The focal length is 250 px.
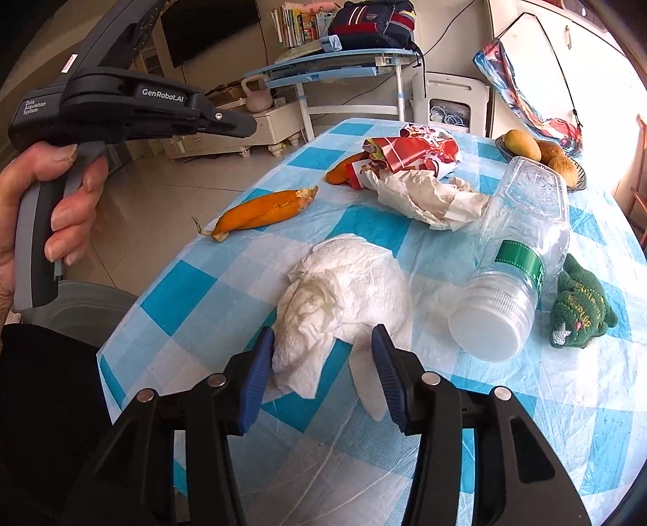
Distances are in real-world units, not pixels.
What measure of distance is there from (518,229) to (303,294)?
0.119 m

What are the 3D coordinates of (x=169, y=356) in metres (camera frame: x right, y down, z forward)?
(-0.101, 0.055, 0.133)

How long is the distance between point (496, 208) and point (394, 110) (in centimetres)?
119.5

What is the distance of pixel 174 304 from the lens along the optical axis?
0.530 feet

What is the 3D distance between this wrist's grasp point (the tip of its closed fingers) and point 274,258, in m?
0.077

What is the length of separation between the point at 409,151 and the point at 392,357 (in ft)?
0.520

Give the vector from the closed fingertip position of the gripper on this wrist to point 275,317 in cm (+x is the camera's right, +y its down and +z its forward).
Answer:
(-3.0, -0.9, 1.5)

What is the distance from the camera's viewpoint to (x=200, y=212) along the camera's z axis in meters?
1.138

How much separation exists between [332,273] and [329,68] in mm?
1076

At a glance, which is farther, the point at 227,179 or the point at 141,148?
the point at 141,148

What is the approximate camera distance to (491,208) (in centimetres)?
11.4

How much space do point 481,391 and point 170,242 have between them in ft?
4.043

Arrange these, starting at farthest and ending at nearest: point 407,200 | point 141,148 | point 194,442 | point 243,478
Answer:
1. point 141,148
2. point 407,200
3. point 243,478
4. point 194,442

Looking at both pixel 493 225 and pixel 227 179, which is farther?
pixel 227 179

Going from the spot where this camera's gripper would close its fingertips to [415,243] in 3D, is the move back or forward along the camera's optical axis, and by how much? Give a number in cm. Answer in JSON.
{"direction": "forward", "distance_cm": 3.8}

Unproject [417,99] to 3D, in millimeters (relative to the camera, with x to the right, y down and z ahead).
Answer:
(432, -789, 879)

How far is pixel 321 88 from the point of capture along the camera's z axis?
1249 millimetres

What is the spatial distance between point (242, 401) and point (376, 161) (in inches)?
7.34

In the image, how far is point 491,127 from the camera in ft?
2.596

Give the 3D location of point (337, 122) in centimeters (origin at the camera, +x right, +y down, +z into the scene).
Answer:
(9.3, -98.2, 142.7)

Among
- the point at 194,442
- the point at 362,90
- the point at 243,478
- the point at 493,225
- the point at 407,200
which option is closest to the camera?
the point at 194,442

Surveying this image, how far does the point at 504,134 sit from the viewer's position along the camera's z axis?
0.245m

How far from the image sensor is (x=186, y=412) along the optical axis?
0.061m

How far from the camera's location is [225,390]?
0.070 meters

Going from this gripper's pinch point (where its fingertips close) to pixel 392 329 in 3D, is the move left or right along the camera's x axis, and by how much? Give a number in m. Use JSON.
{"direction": "right", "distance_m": 0.035}

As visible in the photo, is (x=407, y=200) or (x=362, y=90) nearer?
(x=407, y=200)

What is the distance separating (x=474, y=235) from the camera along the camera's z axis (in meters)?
0.164
